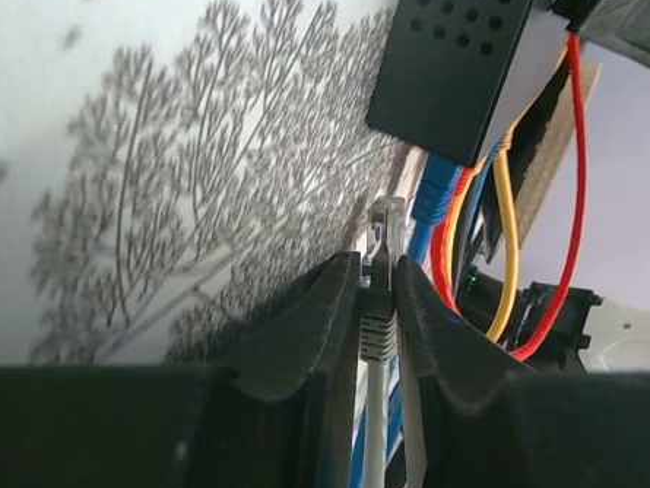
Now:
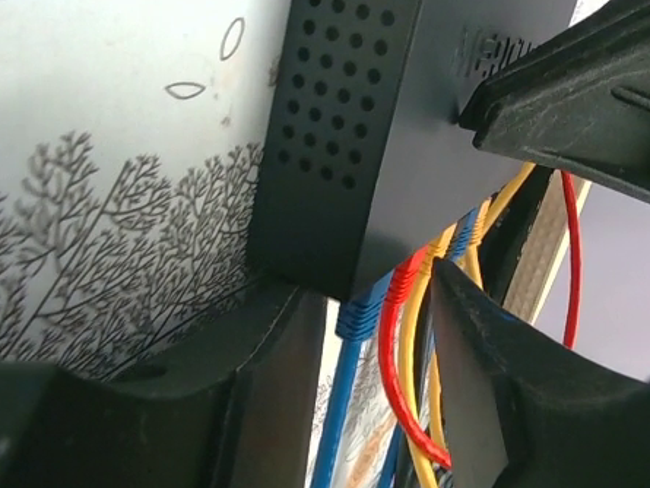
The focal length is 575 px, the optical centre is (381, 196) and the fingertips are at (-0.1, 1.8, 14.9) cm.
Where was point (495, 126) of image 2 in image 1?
[596, 11]
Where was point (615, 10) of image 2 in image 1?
out of view
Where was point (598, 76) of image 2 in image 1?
out of view
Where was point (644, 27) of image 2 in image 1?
out of view
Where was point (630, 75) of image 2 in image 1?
out of view
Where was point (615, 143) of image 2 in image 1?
out of view
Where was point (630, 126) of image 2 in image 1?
out of view
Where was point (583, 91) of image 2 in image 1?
out of view
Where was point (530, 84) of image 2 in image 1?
out of view
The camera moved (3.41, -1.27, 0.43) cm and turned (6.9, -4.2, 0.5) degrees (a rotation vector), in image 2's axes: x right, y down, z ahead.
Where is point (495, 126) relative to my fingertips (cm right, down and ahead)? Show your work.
Same point in image 1: (596, 11)
Lens distortion: small
Without the rotation = (596, 11) rotated by (-6.9, 4.2, -0.5) degrees = (637, 79)
Parallax in x = 637 - 495 = 142 px
Pixels from centre = 637 - 381 = 256 px
Depth = (focal length * move right - pixels from centre * move ahead) / parallax = (575 * 3.41 - 256 * 0.43) / 142 = (1960.75 - 110.08) / 142 = 1850.67 / 142 = 13.0 cm
Right of the camera = (x - centre x) * depth / focal length = (495 - 381) * 13.0 / 575 = 2.6 cm
Down from the camera = (y - centre y) * depth / focal length = (126 - 196) * 13.0 / 575 = -1.6 cm
Offset = (right, down, depth) - fingertips = (2.6, -1.6, 13.0) - (-0.1, 1.8, 14.9) = (2.7, -3.4, -1.9) cm
Would the fingertips close on that exact spot? no
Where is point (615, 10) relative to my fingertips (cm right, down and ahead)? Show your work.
Same point in image 1: out of view, so can't triangulate
Estimated depth: about 13.9 cm
Right of the camera = (x - centre x) * depth / focal length = (615 - 381) * 13.9 / 575 = 5.7 cm
Down from the camera = (y - centre y) * depth / focal length = (10 - 196) * 13.9 / 575 = -4.5 cm
Offset = (right, down, depth) - fingertips = (5.7, -4.5, 13.9) - (-0.1, 1.8, 14.9) = (5.8, -6.3, -1.0) cm
Would the fingertips close on that exact spot? no
